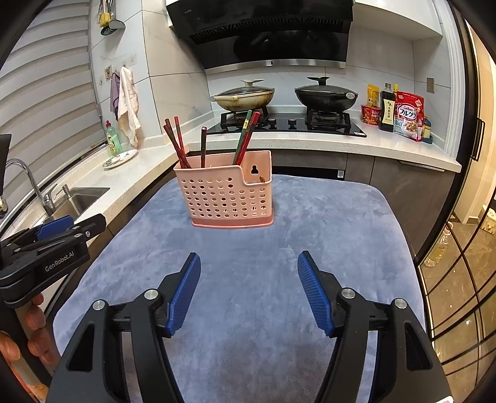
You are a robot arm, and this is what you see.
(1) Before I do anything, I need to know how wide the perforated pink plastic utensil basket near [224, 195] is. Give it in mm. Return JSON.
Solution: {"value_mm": 177}
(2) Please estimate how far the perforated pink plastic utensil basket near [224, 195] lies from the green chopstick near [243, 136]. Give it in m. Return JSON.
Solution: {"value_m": 0.115}
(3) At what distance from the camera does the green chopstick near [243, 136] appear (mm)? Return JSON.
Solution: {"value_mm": 323}
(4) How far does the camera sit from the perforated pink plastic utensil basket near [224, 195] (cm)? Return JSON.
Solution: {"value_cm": 36.2}
